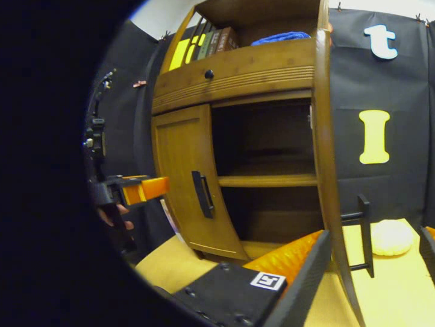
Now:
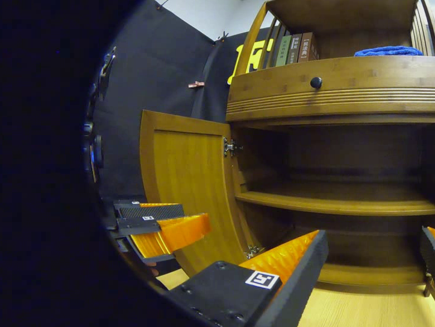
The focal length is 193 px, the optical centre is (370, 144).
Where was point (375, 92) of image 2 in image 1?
[252, 76]
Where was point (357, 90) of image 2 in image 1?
[239, 76]
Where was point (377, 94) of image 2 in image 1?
[253, 77]
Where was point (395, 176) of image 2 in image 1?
[303, 155]
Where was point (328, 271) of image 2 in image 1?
[249, 248]
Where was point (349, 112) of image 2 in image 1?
[231, 96]
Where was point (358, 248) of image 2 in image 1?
[278, 227]
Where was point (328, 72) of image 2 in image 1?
[220, 63]
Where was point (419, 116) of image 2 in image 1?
[287, 93]
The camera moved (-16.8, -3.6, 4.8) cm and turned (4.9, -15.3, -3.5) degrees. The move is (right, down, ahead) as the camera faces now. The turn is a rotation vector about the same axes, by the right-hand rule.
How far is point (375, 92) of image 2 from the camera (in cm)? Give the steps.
In image 1: (252, 76)
Lens distortion: too large to triangulate
Depth by eye ≈ 38.7 cm
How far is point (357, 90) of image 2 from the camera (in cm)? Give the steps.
In image 1: (239, 76)
Lens distortion: too large to triangulate
Depth by eye ≈ 39.0 cm
